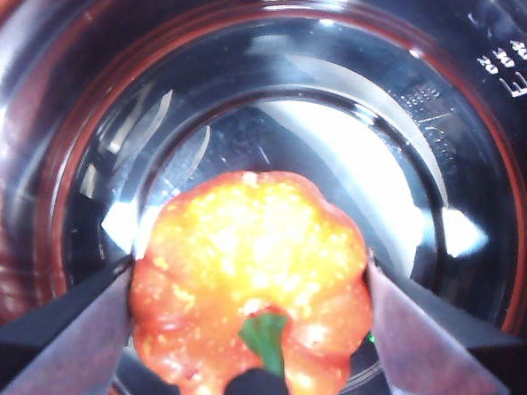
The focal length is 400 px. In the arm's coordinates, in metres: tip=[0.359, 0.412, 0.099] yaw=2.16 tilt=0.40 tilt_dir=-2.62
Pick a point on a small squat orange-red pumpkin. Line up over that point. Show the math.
Small squat orange-red pumpkin: at (252, 270)
Spot straight below the gripper: (249, 265)
Error right in the picture ≈ -0.001 m
Error up in the picture ≈ 0.003 m
Picture right, in the arm's axes = (cos(yaw), sin(yaw)) = (cos(2.16), sin(2.16)) = (-0.556, 0.831)
Picture up, in the arm's axes = (-sin(yaw), cos(yaw)) = (-0.831, -0.556)
Move = error right × picture right + error up × picture up = -0.001 × (-0.556, 0.831) + 0.003 × (-0.831, -0.556) = (-0.002, -0.002) m
New position = tip + move = (0.359, 0.412) + (-0.002, -0.002) = (0.357, 0.410) m
Distance to move = √((-0.002)² + (-0.002)²) = 0.003 m
Lined up before moving (within 0.02 m)? 0.003 < 0.02, so yes
